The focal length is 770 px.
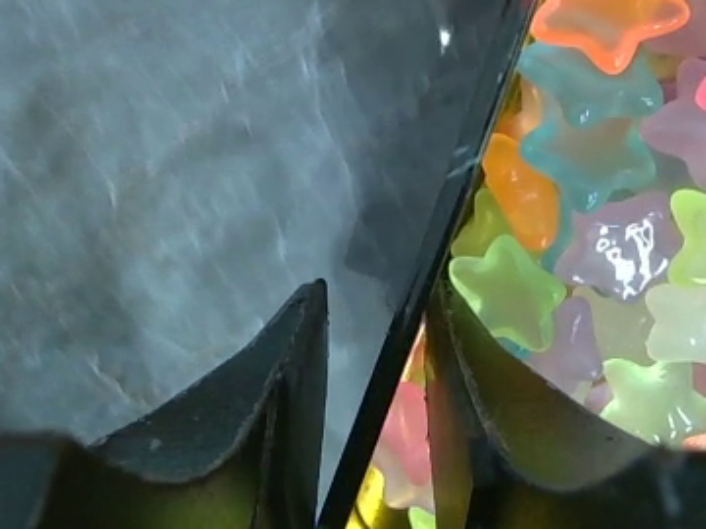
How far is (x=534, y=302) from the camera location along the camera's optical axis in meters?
0.133

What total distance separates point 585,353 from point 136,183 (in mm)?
101

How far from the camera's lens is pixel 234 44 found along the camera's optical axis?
14.9cm

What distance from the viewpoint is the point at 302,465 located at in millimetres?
112

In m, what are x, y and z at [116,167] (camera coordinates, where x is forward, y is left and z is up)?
(0.169, 0.052, 0.021)

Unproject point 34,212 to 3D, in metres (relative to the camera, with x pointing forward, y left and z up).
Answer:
(0.181, 0.074, 0.012)

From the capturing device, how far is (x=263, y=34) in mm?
147

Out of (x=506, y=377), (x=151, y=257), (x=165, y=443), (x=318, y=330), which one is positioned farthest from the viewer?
(x=151, y=257)

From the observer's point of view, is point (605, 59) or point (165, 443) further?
point (605, 59)

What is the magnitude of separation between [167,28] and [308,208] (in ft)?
0.151

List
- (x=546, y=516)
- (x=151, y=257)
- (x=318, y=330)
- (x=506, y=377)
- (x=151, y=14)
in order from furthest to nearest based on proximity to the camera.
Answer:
(x=151, y=257)
(x=151, y=14)
(x=318, y=330)
(x=506, y=377)
(x=546, y=516)

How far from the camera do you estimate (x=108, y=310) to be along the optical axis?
186 millimetres

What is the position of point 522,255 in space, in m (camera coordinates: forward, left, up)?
(0.133, -0.030, 0.002)

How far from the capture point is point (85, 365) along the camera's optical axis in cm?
19.6

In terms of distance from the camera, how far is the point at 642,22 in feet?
0.373

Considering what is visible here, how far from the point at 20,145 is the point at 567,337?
12.6cm

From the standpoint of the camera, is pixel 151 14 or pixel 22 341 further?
pixel 22 341

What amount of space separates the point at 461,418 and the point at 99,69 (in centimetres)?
11.3

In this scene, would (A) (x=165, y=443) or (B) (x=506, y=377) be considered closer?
(A) (x=165, y=443)

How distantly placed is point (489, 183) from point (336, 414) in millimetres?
72

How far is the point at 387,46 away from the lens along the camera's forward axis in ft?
0.461

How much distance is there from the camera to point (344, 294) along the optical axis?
165mm
